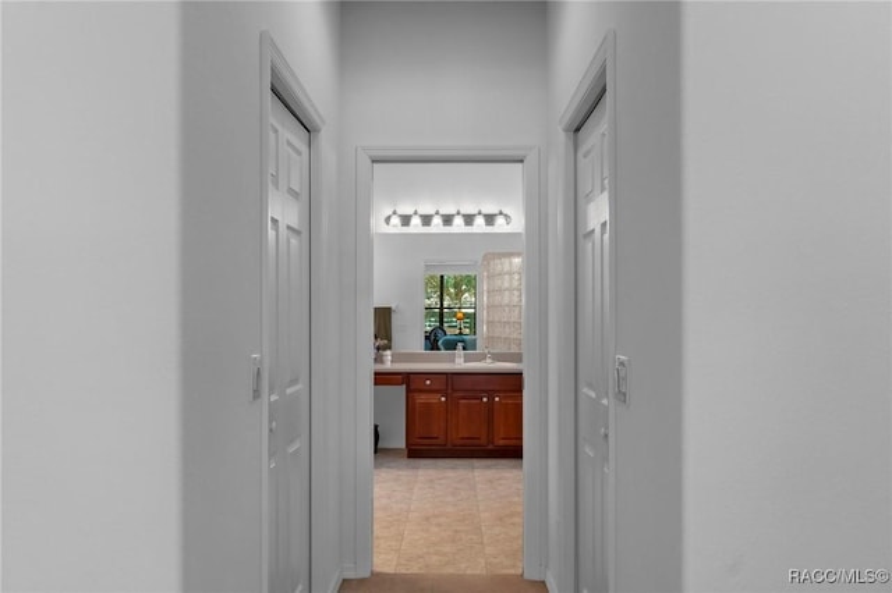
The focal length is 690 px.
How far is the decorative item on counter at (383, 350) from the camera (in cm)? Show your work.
Edges: (378, 334), (378, 361)
Physical size ≈ 24.1 cm
Size in the image = 361 - 334 = 27 px
Depth = focal length · physical size / size in the image = 690 · 24.1 / 27 = 615.9 cm
